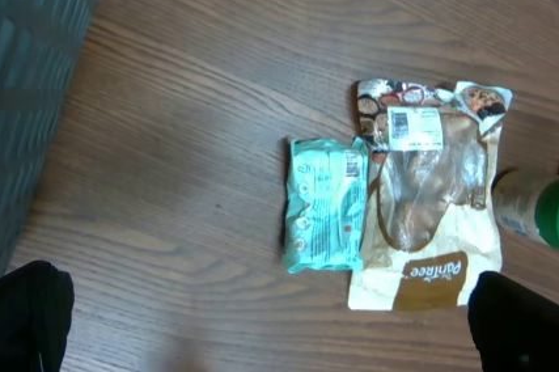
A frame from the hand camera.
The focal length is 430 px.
<question>With pixel x growing to the right, is the gripper's x-coordinate smaller or larger than the pale green packet at pixel x=329, y=163's in the camera image?</question>
<answer>Smaller</answer>
<question>Suppose the pale green packet at pixel x=329, y=163 was the goal and the gripper had been traveling to the left as the camera sees it. Has it overshot or stopped short?</question>
<answer>Overshot</answer>
